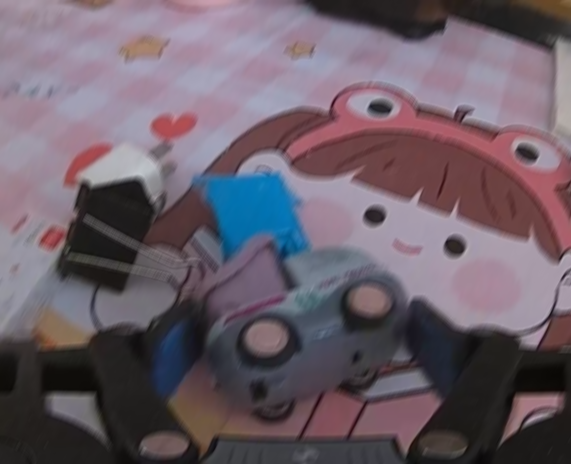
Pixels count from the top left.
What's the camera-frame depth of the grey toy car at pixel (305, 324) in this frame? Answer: Around 10.8 centimeters
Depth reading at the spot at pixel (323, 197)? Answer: Around 20.7 centimeters
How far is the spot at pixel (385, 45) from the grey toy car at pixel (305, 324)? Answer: Around 25.1 centimeters
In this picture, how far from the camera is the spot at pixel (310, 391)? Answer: Around 11.5 centimeters
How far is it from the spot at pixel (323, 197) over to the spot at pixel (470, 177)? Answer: Around 7.3 centimeters
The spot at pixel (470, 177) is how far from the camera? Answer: Around 21.5 centimeters
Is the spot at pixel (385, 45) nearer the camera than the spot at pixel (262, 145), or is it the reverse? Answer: The spot at pixel (262, 145)
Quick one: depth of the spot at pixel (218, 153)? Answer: Around 22.7 centimeters
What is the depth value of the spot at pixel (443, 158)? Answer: Around 22.3 centimeters
